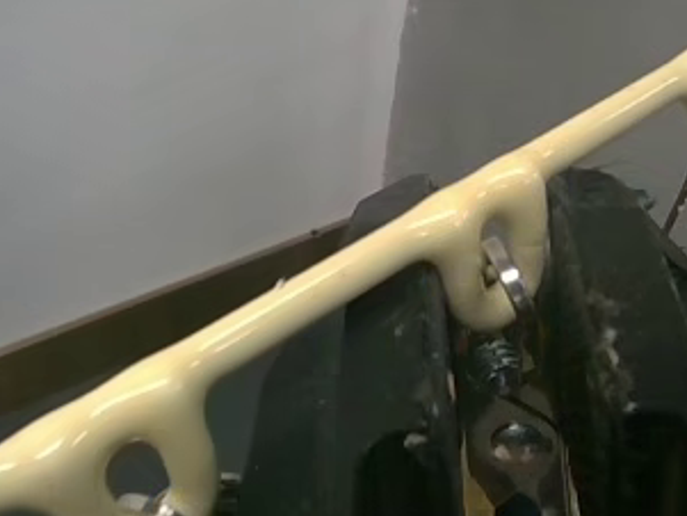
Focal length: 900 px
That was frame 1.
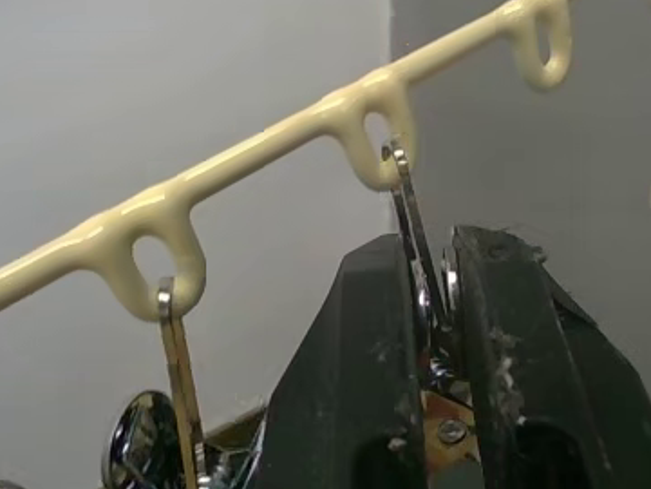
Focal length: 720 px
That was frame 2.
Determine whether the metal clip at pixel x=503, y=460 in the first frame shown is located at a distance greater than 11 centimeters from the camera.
nope
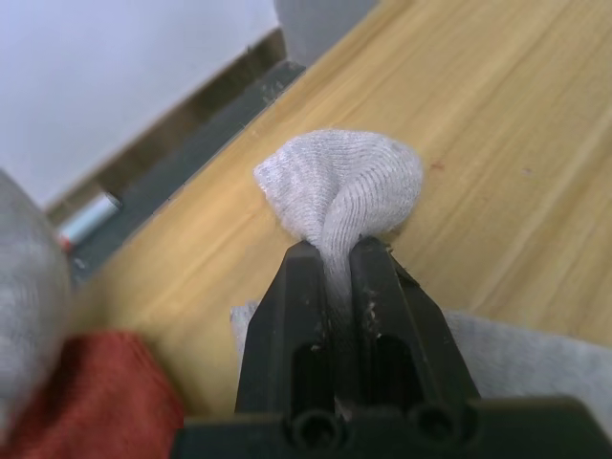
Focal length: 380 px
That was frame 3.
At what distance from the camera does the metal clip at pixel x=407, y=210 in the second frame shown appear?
10.7 centimeters
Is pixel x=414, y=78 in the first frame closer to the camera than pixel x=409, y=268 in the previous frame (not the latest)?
nope
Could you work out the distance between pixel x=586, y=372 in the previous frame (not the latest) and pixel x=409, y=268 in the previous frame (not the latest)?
2.8 centimeters
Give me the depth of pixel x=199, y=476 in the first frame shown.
7.4 centimeters
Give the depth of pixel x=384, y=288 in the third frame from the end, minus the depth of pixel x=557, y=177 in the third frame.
-5.2 centimeters
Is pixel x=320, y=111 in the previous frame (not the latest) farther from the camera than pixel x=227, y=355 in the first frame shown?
yep
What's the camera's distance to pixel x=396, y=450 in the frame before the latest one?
6.4 centimeters
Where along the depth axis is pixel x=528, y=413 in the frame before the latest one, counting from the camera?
6.4 centimeters
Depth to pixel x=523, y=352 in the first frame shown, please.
8.3 centimeters
